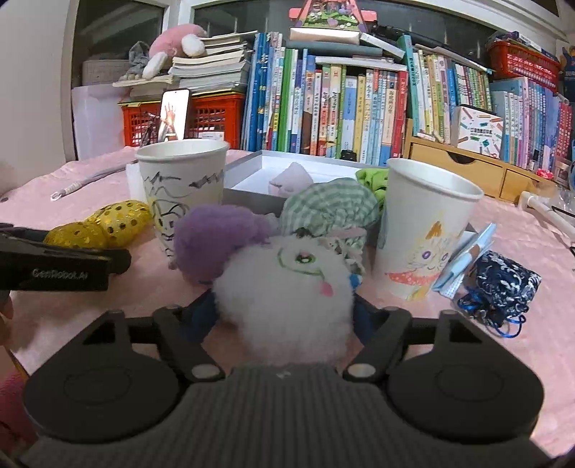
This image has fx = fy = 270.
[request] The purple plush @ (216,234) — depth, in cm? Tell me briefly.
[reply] From where the picture was taken, the purple plush @ (216,234) is about 15.1cm away.
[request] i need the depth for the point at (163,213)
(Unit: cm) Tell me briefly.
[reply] The point at (163,213) is at a depth of 18.0cm.
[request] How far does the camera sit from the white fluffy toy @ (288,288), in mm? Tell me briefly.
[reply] The white fluffy toy @ (288,288) is at a depth of 116mm.
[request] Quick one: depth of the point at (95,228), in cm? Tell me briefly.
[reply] The camera sees the point at (95,228) at a depth of 17.8cm.
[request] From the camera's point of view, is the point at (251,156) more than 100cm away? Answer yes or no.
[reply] no
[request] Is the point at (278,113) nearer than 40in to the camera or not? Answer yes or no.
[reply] yes
